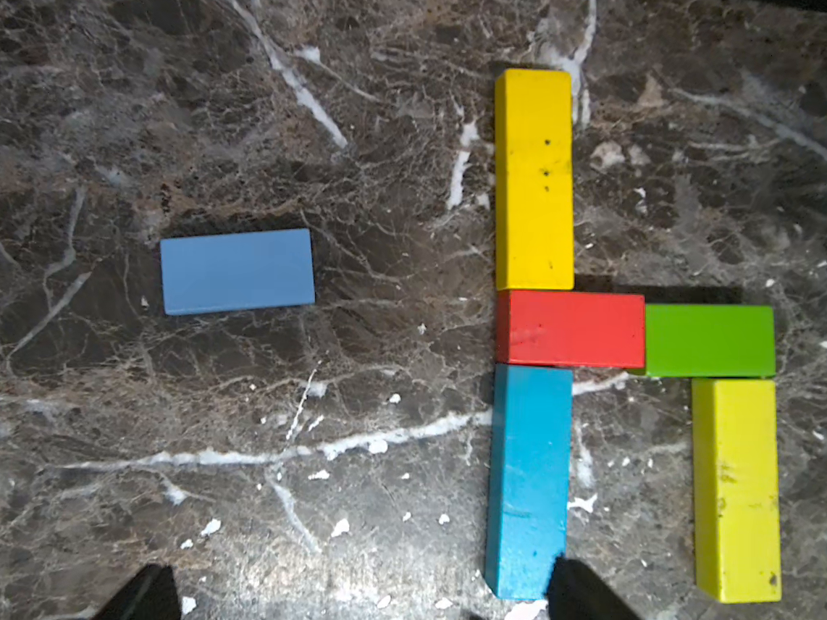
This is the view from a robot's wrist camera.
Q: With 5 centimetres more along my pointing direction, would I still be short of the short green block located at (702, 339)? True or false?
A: True
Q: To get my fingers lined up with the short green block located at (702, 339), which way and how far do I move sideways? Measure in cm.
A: Right 15.0 centimetres
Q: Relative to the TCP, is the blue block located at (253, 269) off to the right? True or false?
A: False
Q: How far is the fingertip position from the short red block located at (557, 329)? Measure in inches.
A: Roughly 5.7 inches
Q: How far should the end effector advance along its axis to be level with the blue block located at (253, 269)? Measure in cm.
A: Roughly 12.1 centimetres
